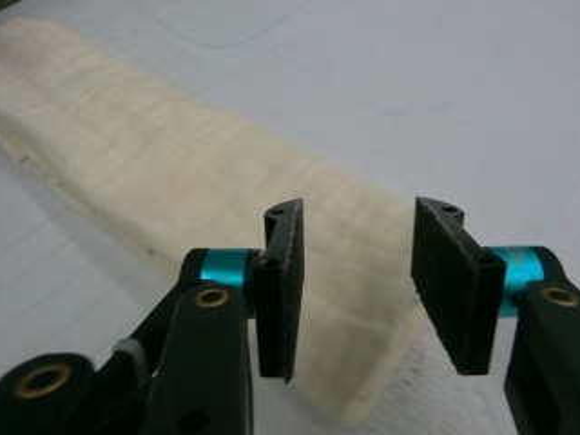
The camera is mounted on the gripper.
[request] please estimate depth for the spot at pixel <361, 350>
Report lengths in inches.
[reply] about 5.5 inches
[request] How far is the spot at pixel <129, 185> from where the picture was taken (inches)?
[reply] about 8.1 inches
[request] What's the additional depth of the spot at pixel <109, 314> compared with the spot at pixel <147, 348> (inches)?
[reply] about 4.0 inches
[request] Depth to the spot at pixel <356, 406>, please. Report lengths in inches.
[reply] about 5.2 inches
